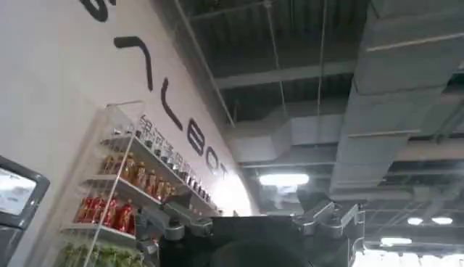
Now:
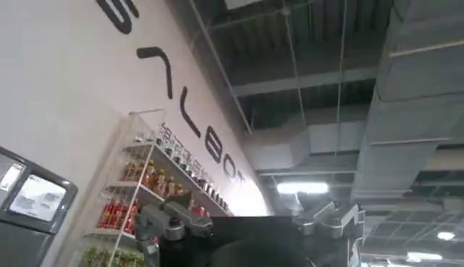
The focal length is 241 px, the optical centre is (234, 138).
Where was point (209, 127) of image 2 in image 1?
[191, 119]
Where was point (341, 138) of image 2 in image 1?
[321, 130]
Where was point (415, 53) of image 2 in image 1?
[390, 48]
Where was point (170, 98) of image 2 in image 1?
[150, 89]
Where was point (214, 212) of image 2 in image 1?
[197, 204]
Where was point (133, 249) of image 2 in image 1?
[112, 243]
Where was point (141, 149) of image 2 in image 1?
[120, 141]
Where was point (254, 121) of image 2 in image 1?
[237, 113]
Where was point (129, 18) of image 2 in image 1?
[105, 5]
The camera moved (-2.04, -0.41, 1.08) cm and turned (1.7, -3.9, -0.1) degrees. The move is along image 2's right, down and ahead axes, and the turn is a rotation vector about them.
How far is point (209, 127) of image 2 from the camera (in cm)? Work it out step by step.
In image 1: (191, 119)
Lens distortion: small
With the camera's turn undone = (191, 119) rotated by (-1.7, 3.9, 0.1) degrees = (208, 126)
Shift in x = 208 - 209 = -1 px, too small to triangulate
Estimated depth: about 385.7 cm
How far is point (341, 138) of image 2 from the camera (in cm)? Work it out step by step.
In image 1: (321, 130)
Lens distortion: small
With the camera's turn undone = (321, 130) rotated by (-1.7, 3.9, 0.1) degrees = (340, 137)
Shift in x = 340 - 341 = -1 px, too small to triangulate
Estimated depth: about 472.8 cm
